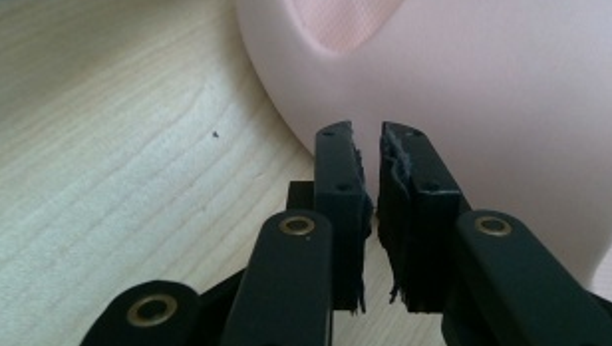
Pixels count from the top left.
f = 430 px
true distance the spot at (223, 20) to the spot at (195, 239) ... 7.9 cm.
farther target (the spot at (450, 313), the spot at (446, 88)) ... The spot at (446, 88).
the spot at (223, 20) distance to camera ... 15.7 cm.
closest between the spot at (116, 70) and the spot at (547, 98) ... The spot at (547, 98).
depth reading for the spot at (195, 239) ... 13.4 cm.
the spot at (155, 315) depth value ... 6.3 cm.
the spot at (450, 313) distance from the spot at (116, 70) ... 12.3 cm.
